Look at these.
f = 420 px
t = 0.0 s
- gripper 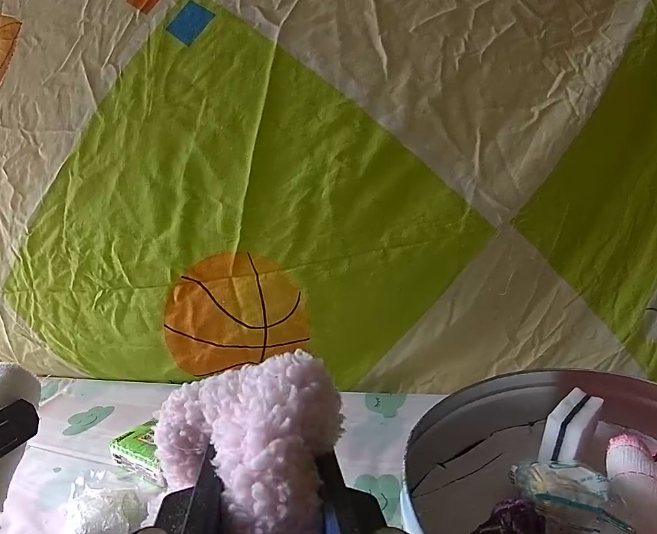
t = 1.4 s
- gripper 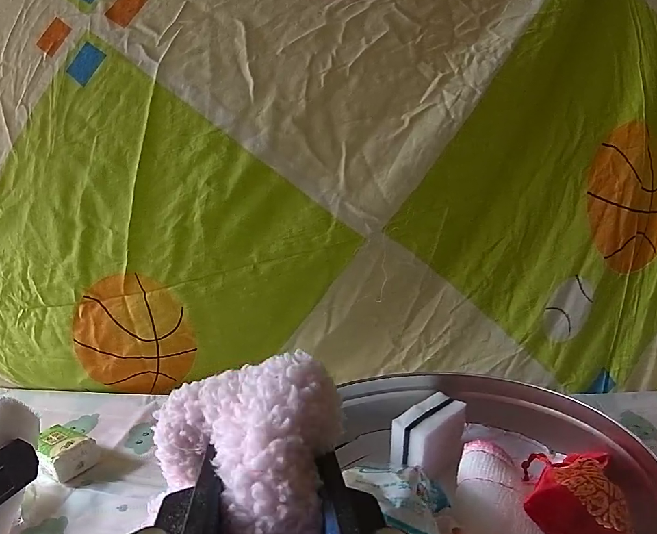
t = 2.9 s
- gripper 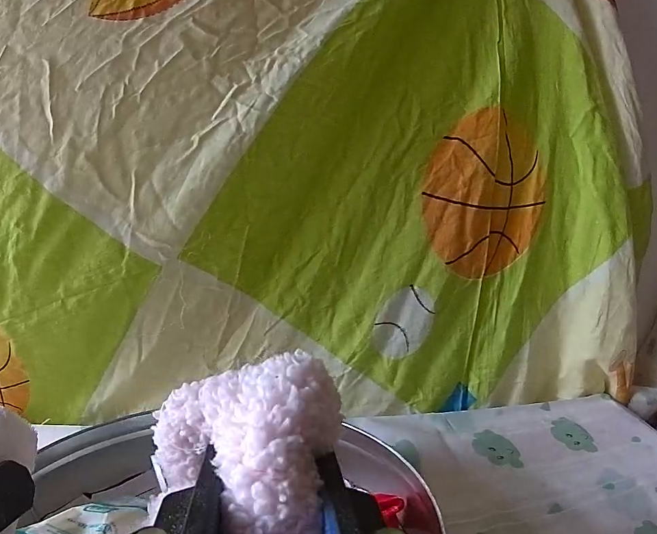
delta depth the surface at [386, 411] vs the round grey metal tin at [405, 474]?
18 centimetres
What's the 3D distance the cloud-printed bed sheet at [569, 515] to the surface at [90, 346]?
44 centimetres
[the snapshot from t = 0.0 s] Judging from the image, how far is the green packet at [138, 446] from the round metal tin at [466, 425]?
25 centimetres
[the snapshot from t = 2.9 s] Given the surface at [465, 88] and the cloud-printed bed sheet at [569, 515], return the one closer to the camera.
The cloud-printed bed sheet at [569, 515]
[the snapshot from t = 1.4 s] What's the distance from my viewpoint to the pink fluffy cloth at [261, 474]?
9 centimetres
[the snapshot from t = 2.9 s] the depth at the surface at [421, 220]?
38 centimetres
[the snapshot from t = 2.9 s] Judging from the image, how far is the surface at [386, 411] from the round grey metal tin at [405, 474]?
18 centimetres
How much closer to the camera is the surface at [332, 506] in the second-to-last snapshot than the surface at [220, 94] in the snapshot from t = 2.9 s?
25 centimetres
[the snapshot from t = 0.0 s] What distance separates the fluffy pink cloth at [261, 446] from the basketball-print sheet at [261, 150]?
30 centimetres
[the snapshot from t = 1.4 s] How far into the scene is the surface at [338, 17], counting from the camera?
34 centimetres
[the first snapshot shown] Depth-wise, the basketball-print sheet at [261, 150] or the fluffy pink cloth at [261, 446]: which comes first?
The fluffy pink cloth
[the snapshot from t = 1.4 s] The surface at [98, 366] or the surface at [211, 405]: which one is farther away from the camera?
The surface at [98, 366]
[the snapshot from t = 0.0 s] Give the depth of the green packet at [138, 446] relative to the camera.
27 centimetres
